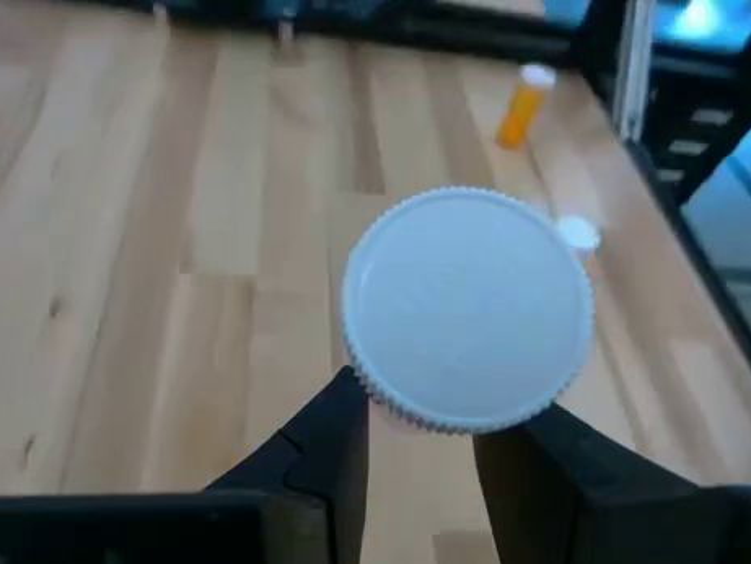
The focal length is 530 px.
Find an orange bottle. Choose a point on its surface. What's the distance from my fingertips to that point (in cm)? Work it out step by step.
Where the fingertips would meet: pixel (415, 390), depth ≈ 11.0 cm
Orange bottle: pixel (536, 75), depth ≈ 41.0 cm
Ahead = object depth - fingertip depth = 41.0 - 11.0 = 30.0 cm
Right of the fingertips ≈ 12.3 cm
Down from the fingertips ≈ -19.3 cm
Total distance = √(ahead² + right² + down²) = √(30.0² + 12.3² + (-19.3)²) = 37.7 cm
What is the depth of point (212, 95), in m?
0.413
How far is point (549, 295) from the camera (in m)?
0.061
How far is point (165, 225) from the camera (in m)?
0.326
